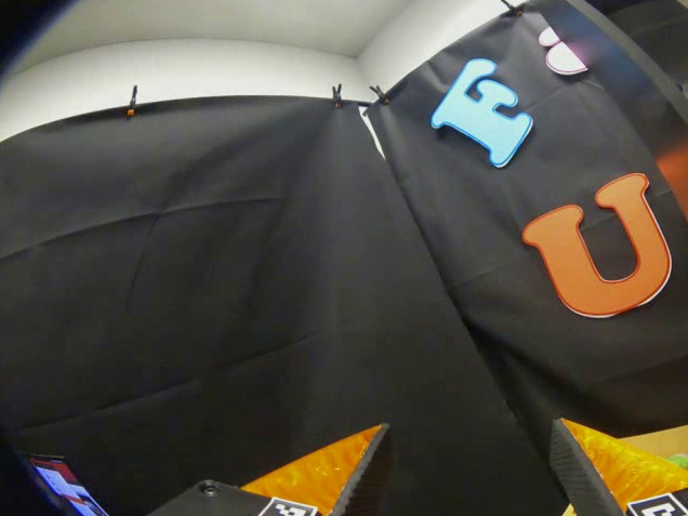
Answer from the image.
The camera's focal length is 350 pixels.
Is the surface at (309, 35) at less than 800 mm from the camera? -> no
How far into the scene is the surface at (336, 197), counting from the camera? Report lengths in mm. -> approximately 848 mm
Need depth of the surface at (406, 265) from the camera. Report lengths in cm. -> approximately 81.3 cm
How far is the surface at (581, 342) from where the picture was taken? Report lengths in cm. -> approximately 56.6 cm
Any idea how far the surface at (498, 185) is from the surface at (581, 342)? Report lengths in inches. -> approximately 18.2 in
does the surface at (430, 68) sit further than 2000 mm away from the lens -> no
